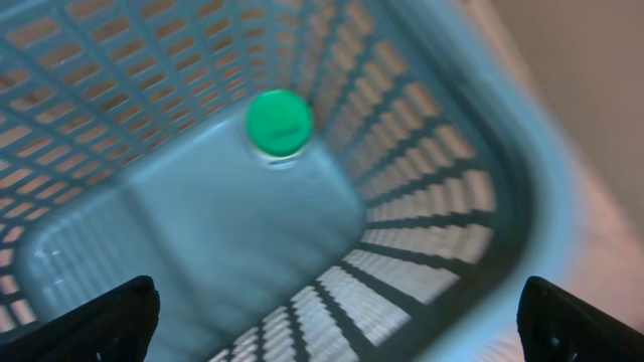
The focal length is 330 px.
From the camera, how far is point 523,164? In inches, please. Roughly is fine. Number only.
6
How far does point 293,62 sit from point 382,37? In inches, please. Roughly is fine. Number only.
6
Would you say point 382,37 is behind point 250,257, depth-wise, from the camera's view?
no
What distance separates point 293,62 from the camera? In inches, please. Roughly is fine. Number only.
13
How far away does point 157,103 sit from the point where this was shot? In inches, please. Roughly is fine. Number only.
12
